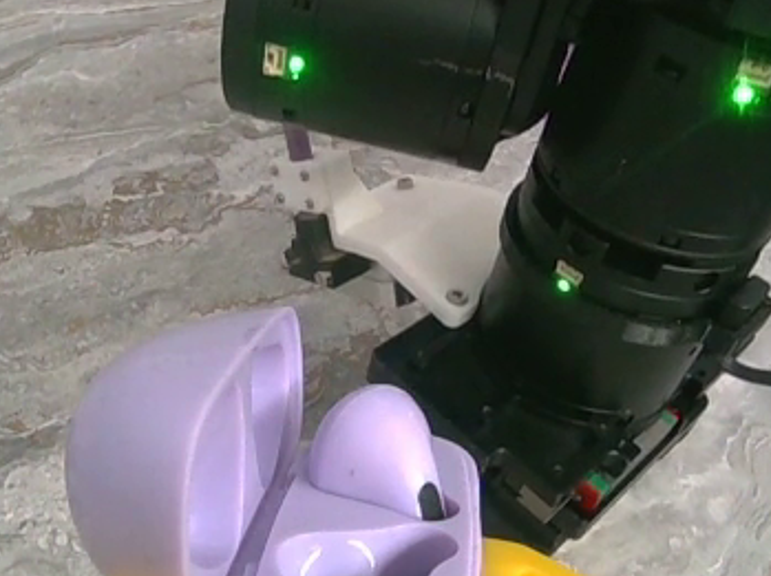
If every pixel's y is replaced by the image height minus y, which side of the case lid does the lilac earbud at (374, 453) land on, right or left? right
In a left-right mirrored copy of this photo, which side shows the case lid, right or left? right
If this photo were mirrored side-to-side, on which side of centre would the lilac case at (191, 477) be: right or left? right
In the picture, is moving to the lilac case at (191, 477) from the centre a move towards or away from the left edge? towards
